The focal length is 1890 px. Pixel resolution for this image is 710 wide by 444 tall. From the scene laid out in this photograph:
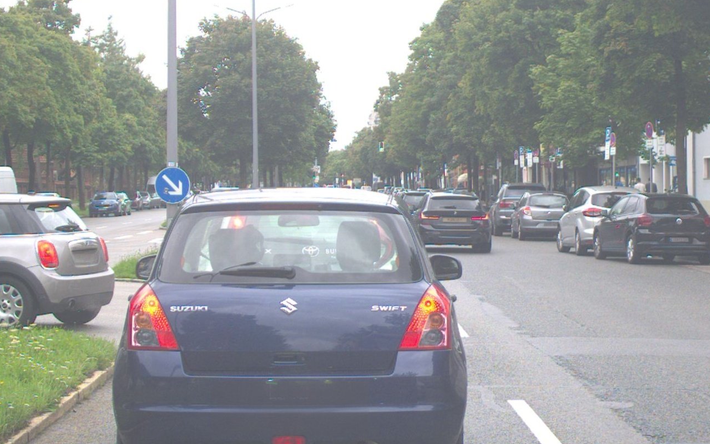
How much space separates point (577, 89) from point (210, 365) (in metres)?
49.9

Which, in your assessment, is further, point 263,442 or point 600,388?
point 600,388

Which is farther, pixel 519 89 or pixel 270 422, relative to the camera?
pixel 519 89

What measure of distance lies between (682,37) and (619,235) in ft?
21.4

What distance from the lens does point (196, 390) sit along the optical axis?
28.4ft

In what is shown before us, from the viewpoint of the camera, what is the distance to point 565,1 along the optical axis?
65668 millimetres

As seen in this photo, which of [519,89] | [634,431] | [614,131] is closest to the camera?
[634,431]

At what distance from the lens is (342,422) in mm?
8609

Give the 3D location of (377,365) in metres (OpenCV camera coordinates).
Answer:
(0.10, 0.65, 8.63)

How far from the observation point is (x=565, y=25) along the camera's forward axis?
207ft

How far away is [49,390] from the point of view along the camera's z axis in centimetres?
1197

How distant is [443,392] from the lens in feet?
28.4

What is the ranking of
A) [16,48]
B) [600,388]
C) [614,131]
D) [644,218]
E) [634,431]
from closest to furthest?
1. [634,431]
2. [600,388]
3. [644,218]
4. [614,131]
5. [16,48]

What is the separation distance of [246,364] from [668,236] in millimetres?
30001

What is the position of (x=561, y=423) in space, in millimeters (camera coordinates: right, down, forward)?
(1342, 1298, 12252)

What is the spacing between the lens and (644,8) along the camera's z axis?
40.5 m

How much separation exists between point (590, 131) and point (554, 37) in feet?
17.8

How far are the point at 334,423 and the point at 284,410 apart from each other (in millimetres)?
239

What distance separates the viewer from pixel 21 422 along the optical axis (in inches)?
420

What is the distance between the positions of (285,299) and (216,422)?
25.1 inches

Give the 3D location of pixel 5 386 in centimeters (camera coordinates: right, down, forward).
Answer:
(-210, 98, 1140)

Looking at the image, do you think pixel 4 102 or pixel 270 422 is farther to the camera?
pixel 4 102

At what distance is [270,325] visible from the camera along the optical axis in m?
8.63
